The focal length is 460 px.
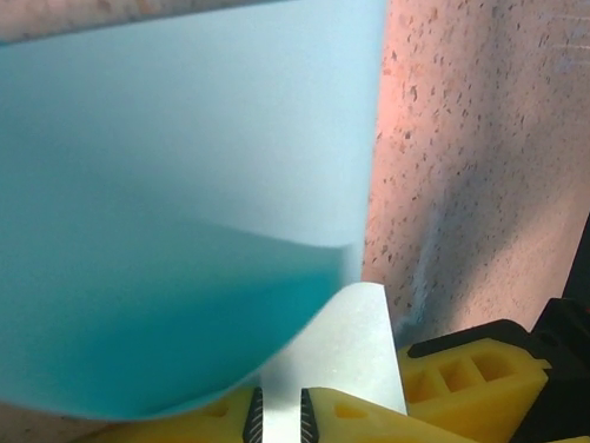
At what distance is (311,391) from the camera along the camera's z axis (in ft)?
0.28

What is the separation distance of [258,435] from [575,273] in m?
0.60

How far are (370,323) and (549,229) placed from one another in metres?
0.30

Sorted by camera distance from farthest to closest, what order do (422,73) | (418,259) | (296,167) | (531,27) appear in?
(531,27)
(418,259)
(422,73)
(296,167)

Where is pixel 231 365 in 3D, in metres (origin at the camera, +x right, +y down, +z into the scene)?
(-0.012, 0.027, 0.085)

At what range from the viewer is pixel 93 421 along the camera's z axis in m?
0.07

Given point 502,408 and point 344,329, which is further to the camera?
point 502,408

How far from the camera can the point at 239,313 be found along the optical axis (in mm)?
83

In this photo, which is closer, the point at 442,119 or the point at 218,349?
the point at 218,349

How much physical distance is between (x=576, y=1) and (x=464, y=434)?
0.665 feet

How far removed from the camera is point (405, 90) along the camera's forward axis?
0.12 m

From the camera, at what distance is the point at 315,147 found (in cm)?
8.7

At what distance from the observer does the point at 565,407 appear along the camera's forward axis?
13.6 cm

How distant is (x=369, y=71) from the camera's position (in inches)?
3.83

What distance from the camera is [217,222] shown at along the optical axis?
2.87 inches

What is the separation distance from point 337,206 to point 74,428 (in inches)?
2.50

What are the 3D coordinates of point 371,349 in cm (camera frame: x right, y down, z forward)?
(1.8, 2.9, 10.5)

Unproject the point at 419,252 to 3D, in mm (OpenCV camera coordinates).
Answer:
(41, 10, 153)

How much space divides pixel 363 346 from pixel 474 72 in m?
0.10

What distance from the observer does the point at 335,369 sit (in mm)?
103

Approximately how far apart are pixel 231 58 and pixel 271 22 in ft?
0.03

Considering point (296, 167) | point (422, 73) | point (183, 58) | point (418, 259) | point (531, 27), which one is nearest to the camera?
point (183, 58)

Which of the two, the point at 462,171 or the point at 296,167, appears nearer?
the point at 296,167
